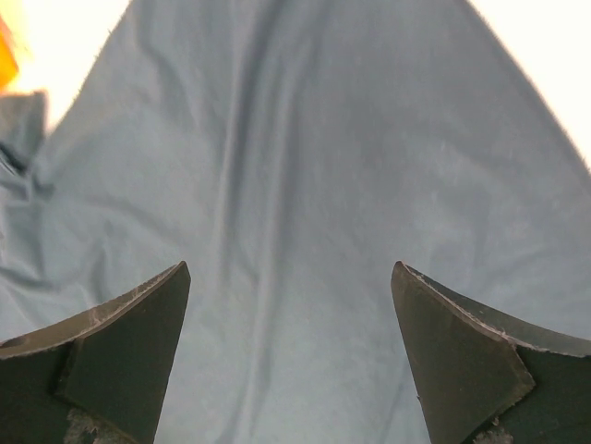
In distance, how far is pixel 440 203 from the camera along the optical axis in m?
0.267

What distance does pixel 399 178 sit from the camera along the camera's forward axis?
271mm

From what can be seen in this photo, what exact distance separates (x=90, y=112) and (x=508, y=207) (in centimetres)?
36.1

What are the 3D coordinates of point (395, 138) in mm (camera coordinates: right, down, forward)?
(75, -62, 266)

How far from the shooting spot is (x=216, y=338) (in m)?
0.343

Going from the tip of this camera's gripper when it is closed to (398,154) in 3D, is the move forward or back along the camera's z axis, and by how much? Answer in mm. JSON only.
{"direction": "forward", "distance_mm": 119}

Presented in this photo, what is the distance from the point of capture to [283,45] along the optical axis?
27.4 centimetres

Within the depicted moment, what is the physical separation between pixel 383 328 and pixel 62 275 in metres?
0.332

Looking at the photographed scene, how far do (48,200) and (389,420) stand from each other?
1.279 feet

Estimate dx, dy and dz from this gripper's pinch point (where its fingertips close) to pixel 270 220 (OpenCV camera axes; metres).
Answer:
(-0.018, -0.023, 0.156)

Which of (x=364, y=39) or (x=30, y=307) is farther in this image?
(x=30, y=307)

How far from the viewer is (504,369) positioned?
0.071 m

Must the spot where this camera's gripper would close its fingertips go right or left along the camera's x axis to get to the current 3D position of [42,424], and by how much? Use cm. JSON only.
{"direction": "left", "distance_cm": 4.4}

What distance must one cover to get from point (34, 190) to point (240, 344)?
0.263m

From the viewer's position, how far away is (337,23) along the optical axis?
0.260m

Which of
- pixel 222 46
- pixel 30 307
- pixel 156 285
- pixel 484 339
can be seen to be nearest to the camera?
pixel 484 339

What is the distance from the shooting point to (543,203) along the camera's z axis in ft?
0.819

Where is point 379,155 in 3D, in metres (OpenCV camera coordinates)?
(0.064, -0.050, 0.272)

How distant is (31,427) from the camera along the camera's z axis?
0.064 m

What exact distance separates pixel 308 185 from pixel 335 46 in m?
0.105

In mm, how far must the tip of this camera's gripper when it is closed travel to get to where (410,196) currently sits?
157

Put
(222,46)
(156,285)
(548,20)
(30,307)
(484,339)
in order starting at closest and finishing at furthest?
1. (484,339)
2. (156,285)
3. (548,20)
4. (222,46)
5. (30,307)

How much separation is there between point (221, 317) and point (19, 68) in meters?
0.304

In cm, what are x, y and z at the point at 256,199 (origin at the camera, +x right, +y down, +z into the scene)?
(-3.2, -2.0, 30.4)

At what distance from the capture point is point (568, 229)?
0.249 m

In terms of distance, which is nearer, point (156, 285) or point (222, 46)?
point (156, 285)

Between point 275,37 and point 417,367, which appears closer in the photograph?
point 417,367
